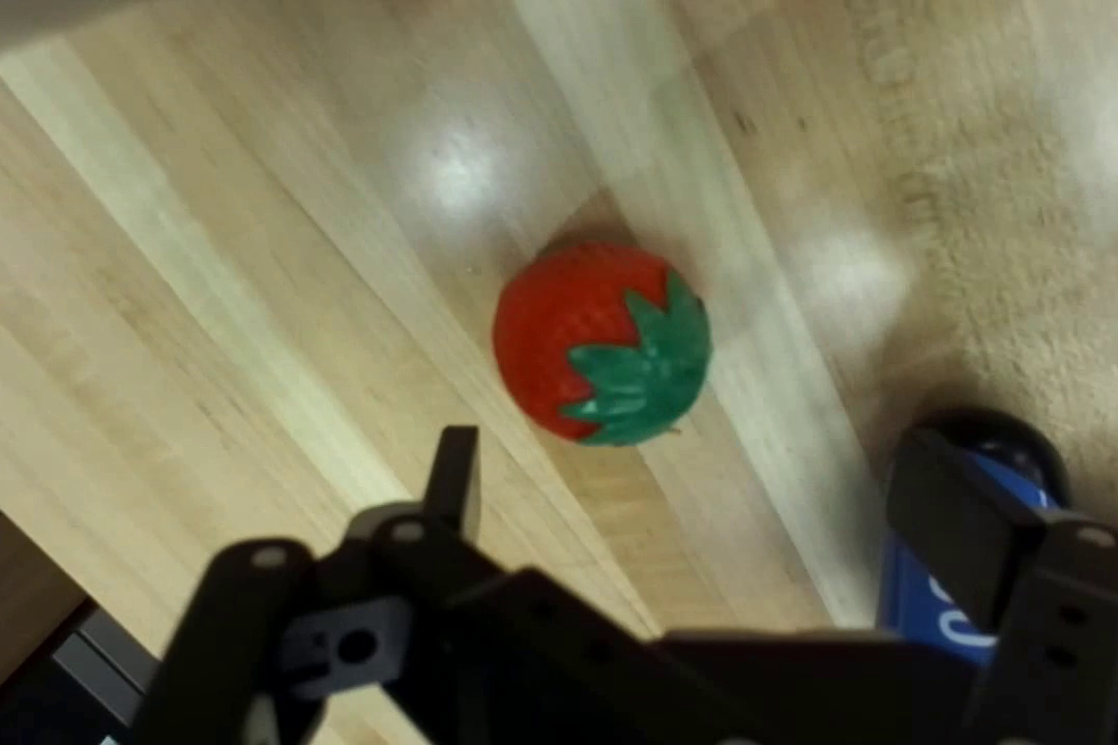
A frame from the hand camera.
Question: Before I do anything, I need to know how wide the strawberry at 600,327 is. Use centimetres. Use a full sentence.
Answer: The real-world width of the strawberry at 600,327 is close to 4.6 centimeters.

